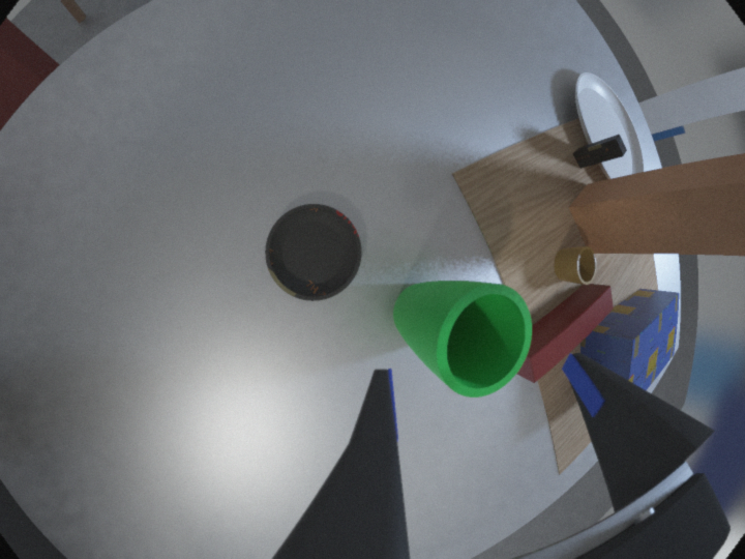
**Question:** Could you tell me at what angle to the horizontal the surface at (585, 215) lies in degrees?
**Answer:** 90

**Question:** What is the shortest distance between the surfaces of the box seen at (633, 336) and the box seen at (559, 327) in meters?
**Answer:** 0.017

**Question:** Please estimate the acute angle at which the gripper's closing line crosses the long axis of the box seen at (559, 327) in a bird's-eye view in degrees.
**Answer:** 25

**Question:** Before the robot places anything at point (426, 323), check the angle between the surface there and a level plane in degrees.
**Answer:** 89

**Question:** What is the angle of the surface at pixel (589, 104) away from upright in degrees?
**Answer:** 90

